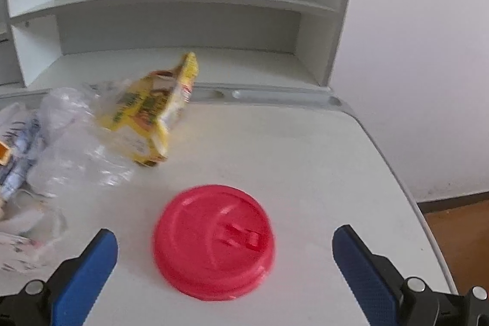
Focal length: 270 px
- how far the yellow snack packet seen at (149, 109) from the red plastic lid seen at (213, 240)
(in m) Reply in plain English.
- Straight-line distance, the yellow snack packet seen at (149, 109) to the red plastic lid seen at (213, 240): 0.168 m.
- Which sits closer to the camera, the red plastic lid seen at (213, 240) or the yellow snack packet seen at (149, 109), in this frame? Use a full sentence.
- Of the yellow snack packet seen at (149, 109) and the red plastic lid seen at (213, 240), the one nearer the lens is the red plastic lid.
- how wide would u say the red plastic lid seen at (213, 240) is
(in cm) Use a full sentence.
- A gripper closing on the red plastic lid seen at (213, 240) needs an opening of about 7.8 cm.
